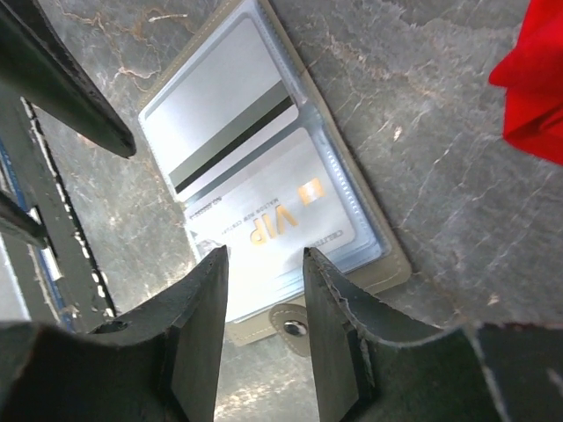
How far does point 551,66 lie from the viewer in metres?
0.091

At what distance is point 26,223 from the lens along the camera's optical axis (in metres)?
0.111

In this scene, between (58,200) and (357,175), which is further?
(58,200)

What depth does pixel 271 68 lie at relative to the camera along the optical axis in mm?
169

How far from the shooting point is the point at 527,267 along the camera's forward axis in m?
0.135

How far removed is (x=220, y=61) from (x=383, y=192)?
10.0 cm

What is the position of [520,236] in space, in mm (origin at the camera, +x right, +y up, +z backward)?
(84, -9, -135)

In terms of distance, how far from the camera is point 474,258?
0.144 meters

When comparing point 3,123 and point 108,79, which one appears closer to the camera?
point 108,79

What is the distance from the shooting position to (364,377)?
0.059 meters

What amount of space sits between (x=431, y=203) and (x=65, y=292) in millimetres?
290

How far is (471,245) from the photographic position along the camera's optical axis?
0.472 ft

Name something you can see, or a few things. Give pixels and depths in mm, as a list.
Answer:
- open card holder [267,331]: 191 mm

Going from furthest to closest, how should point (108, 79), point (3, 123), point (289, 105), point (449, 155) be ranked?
point (3, 123) > point (108, 79) > point (289, 105) > point (449, 155)

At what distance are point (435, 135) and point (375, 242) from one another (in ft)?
0.155

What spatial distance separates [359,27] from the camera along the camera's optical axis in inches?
6.34

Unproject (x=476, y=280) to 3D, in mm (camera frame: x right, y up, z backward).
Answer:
(73, -26, -144)

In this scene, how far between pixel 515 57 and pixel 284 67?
0.095 metres
